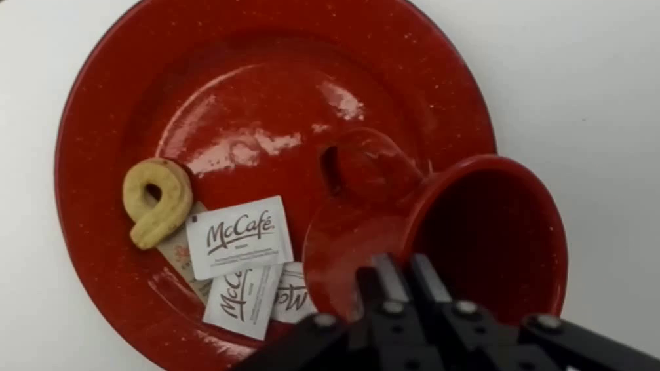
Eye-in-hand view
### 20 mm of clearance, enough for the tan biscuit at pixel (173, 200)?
no

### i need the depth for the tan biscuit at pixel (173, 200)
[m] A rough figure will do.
0.29 m

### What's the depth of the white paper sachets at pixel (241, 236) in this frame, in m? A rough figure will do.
0.30 m

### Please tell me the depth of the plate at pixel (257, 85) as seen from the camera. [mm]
286 mm

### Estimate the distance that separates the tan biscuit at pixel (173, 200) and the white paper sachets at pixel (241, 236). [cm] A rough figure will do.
5 cm

